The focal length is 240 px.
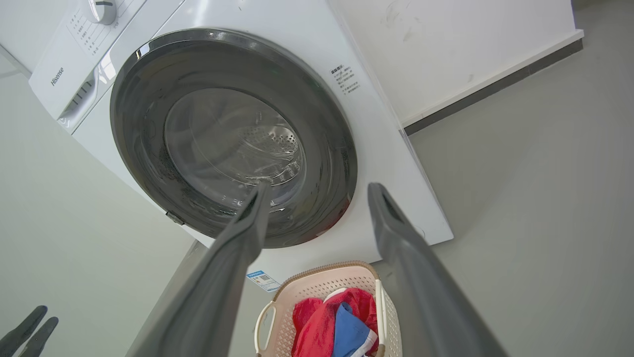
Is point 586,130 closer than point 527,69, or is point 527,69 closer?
point 586,130

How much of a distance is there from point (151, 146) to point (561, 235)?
87.4 cm

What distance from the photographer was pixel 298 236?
57.0 centimetres

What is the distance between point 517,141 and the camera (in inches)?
28.26

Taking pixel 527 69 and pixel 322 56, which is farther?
pixel 527 69

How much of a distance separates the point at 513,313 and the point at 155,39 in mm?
774

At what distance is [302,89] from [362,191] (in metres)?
0.253

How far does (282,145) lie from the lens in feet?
1.711

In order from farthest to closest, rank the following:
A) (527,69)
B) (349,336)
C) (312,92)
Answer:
(527,69) → (349,336) → (312,92)

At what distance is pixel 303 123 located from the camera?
0.417 metres

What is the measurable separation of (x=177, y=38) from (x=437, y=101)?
3.098 feet

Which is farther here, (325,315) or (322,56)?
(325,315)

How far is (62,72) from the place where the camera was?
0.452 m

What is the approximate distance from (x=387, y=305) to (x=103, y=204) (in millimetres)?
1300

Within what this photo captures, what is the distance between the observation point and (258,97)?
1.337 ft

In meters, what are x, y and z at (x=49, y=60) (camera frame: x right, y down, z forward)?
(-0.515, -0.227, 0.446)

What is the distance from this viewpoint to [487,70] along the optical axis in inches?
34.82

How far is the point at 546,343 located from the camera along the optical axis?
39.0 centimetres

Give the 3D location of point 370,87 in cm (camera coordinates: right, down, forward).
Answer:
(9.0, -14.6, 39.6)

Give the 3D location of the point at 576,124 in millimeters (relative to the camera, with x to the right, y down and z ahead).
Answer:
(721, -146, 640)

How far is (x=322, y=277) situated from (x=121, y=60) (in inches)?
24.39

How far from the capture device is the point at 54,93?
481 millimetres

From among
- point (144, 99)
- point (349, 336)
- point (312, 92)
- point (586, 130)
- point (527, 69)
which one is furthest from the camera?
point (527, 69)
